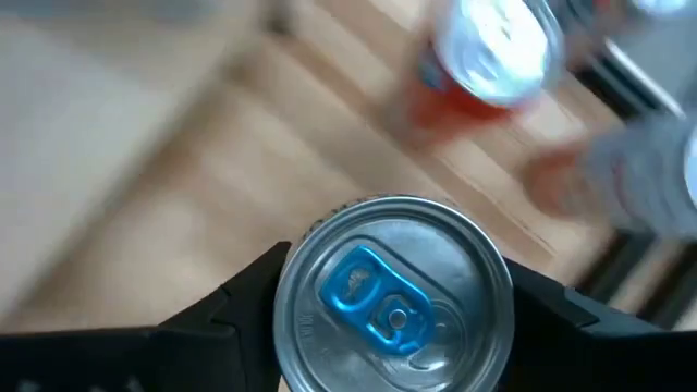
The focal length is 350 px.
**Question:** What about the can located at <393, 306>, within 0.068 m of the jaw tips?
**Answer:** yes

